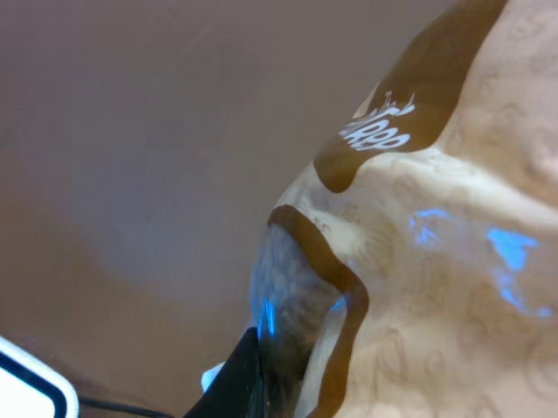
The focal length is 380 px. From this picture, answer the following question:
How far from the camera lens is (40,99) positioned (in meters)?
0.228

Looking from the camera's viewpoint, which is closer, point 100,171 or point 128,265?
point 100,171

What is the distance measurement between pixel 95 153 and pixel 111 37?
70 mm

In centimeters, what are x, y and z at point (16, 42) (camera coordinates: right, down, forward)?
(-14.8, -9.5, 21.7)

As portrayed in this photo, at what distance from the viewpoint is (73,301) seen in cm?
27.8

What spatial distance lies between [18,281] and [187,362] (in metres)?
0.135

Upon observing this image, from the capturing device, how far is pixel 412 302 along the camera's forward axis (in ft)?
0.200

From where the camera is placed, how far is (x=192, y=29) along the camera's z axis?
213mm

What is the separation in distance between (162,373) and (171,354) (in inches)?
0.81

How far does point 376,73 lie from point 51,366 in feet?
1.051

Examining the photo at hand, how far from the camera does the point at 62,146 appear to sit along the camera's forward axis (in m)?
0.238

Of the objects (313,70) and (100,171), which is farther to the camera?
(100,171)

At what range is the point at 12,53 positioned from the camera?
0.718ft

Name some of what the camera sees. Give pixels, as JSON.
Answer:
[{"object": "cream-and-brown packet", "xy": [481, 185]}]

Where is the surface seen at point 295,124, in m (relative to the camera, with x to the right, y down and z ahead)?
(0.011, -0.052, 0.232)

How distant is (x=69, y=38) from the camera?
0.216m

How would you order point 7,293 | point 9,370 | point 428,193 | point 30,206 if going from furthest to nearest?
1. point 7,293
2. point 30,206
3. point 9,370
4. point 428,193

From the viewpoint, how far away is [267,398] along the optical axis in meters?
0.080
